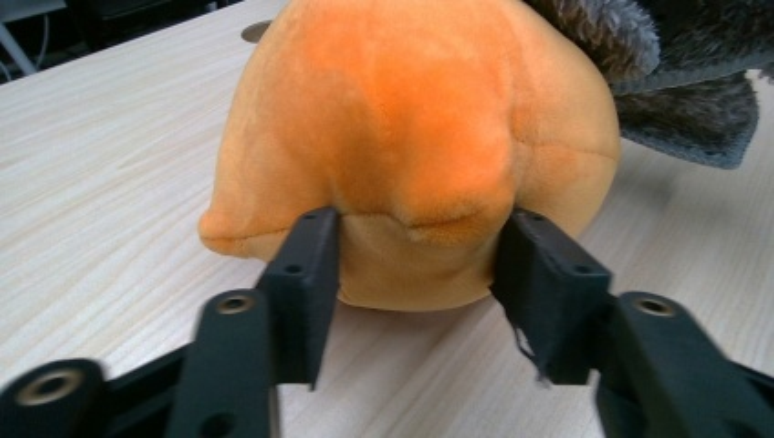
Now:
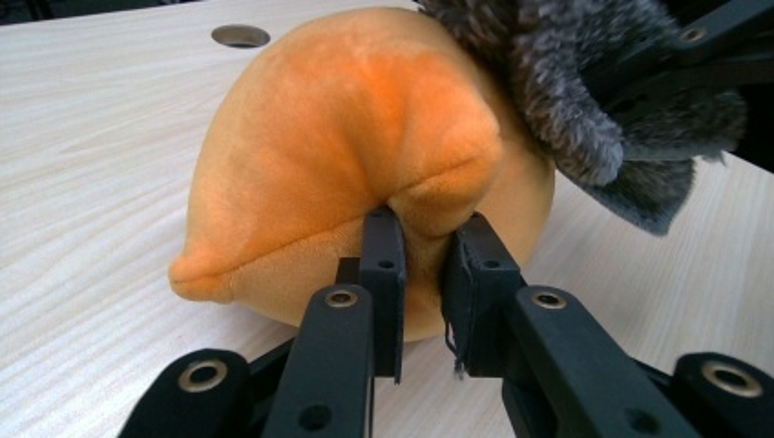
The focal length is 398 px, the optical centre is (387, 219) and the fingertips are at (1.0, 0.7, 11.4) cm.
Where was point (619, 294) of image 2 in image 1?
[722, 235]
